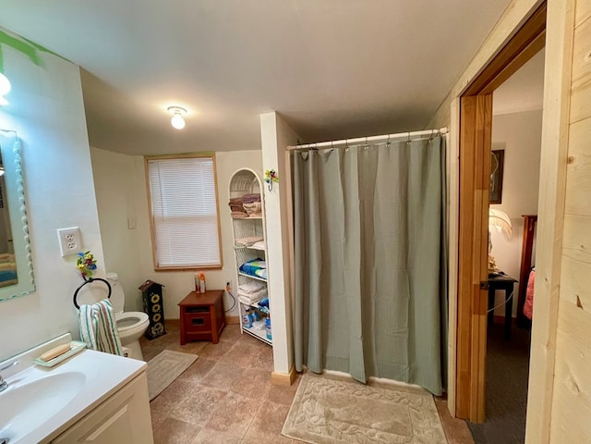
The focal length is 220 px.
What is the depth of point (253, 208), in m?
2.297
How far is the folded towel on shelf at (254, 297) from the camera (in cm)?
241.2
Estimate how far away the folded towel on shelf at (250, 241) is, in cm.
244.7
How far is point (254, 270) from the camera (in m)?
2.416
